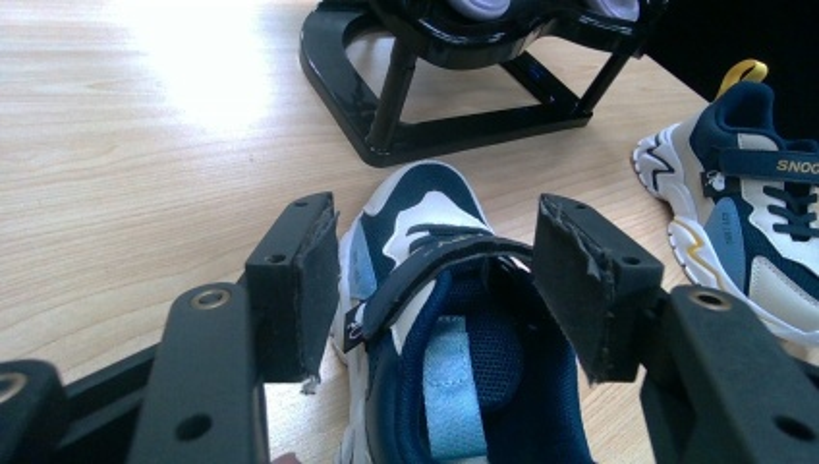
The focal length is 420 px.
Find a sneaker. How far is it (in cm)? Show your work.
Position in the image: (733, 174)
Edge pixels: (705, 111), (813, 342)
Size in pixels = √((813 - 705)² + (342 - 111)²) = 255 px
True size ≈ 18.8 cm
Depth = focal length · true size / size in pixels = 420 · 18.8 / 255 = 31.0 cm
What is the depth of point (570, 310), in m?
0.09
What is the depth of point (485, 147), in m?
0.36
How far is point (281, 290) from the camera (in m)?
0.08
